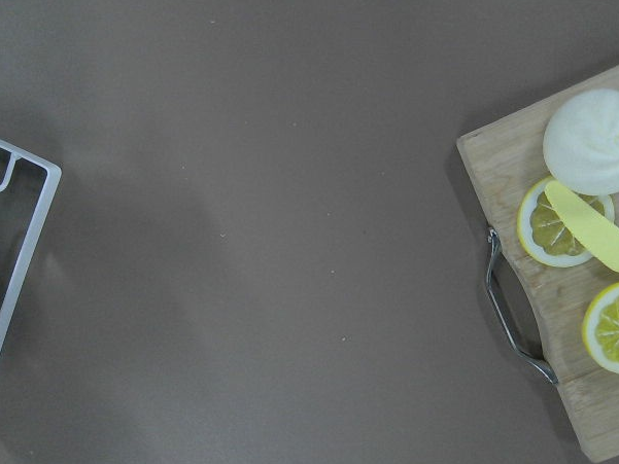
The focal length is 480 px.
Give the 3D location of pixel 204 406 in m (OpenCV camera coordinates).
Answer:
(-0.076, 0.126, 0.347)

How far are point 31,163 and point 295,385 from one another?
23.6 cm

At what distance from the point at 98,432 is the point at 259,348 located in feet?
0.46

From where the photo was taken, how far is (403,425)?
1.120 ft

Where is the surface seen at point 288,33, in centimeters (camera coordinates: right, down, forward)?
(-1.3, -12.6, 30.4)

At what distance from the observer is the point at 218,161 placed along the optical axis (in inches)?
12.54

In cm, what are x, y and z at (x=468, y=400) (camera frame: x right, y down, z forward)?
(11.1, 11.9, 33.6)

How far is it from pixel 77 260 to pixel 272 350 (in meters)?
0.15

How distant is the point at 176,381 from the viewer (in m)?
0.34

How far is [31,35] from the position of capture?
0.31 meters

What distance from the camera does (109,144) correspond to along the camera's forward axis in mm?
320

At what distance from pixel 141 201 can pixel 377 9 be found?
19.8 centimetres

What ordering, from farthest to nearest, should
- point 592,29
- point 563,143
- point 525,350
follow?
point 525,350 > point 592,29 > point 563,143

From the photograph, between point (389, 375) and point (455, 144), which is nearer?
point (455, 144)

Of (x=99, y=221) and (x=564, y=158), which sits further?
(x=99, y=221)

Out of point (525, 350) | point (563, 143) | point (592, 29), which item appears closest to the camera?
point (563, 143)

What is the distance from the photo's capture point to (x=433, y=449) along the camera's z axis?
34.3cm

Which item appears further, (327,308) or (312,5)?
(327,308)

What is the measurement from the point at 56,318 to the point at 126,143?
136mm

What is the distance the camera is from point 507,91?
0.30 meters

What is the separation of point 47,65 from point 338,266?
23.4cm

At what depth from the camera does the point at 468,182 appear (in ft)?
1.03

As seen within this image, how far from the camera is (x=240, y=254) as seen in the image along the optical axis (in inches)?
12.91
